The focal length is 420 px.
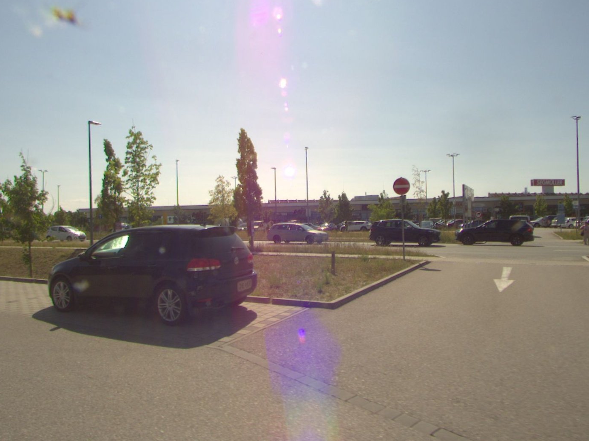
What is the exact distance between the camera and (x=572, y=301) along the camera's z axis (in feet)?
25.4

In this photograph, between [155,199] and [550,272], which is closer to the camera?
[550,272]

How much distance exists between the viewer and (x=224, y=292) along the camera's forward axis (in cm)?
640

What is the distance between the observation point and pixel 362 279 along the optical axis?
35.0 ft

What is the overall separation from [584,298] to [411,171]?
107 feet

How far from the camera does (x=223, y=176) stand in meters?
50.4

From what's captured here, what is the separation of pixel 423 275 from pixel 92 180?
19.9 metres

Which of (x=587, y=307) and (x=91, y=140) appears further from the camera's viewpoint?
(x=91, y=140)

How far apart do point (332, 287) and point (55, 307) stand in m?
5.65

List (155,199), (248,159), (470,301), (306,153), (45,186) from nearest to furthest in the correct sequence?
(470,301), (155,199), (45,186), (248,159), (306,153)

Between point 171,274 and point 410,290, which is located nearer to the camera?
point 171,274

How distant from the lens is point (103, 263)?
275 inches

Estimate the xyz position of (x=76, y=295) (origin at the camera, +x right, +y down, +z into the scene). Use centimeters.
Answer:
(-385, 128, 733)

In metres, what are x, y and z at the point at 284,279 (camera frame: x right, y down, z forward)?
(-0.25, 1.48, 10.85)

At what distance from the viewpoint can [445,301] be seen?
25.5ft

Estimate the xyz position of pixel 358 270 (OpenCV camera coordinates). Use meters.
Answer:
(1.97, 1.47, 12.85)

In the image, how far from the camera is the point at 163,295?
6.35m

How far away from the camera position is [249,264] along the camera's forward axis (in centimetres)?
719

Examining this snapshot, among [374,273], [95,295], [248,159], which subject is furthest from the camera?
[248,159]

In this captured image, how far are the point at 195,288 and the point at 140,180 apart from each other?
11.4m

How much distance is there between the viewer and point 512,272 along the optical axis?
39.0ft

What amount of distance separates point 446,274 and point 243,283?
6.98 meters

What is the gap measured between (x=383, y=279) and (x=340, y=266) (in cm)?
298
